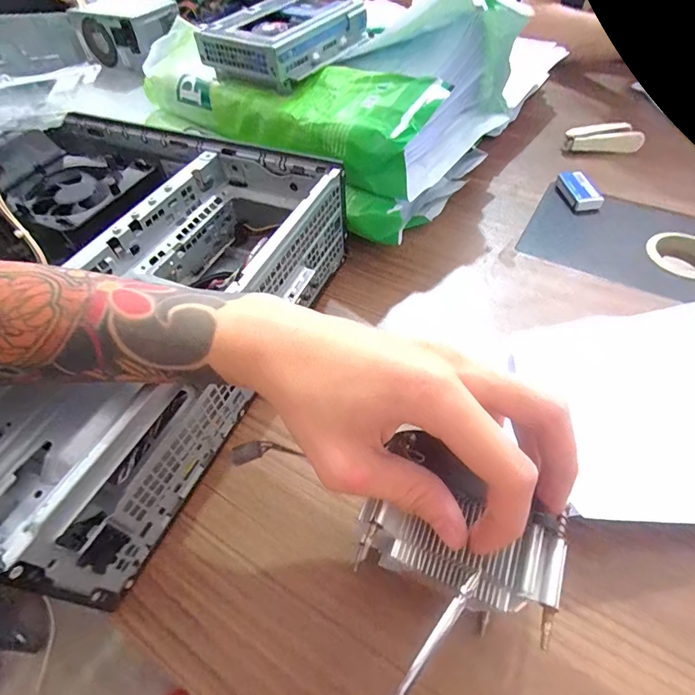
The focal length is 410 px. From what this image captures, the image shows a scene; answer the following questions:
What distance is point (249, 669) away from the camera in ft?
0.731

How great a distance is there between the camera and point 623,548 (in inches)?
9.98

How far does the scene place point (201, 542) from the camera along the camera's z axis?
262 millimetres

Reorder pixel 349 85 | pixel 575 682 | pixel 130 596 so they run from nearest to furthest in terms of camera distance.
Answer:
pixel 575 682, pixel 130 596, pixel 349 85

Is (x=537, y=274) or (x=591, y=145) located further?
(x=591, y=145)

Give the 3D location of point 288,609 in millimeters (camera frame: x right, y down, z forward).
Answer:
(-34, 152, 239)

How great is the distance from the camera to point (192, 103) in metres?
0.489

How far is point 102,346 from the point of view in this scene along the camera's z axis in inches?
7.56

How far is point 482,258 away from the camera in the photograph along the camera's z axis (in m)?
0.425

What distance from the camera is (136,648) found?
882mm

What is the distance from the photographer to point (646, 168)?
53.9 cm

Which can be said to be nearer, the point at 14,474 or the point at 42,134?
the point at 14,474

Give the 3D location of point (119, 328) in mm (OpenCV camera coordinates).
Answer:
(-104, -9, 189)

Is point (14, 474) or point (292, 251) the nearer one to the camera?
point (14, 474)

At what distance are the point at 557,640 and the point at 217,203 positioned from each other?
412 mm

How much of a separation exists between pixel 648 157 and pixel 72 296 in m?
0.683

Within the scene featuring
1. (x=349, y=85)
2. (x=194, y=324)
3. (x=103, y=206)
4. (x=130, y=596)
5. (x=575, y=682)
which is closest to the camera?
(x=194, y=324)

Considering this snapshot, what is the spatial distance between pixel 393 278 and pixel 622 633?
308 mm

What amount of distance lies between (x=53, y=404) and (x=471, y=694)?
28.1 centimetres

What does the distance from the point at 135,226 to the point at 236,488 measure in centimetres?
21.9

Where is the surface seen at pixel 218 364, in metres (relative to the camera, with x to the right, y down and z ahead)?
(-0.057, 0.008, 0.184)

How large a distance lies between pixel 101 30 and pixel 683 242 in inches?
39.66

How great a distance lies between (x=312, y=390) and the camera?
16.8 centimetres
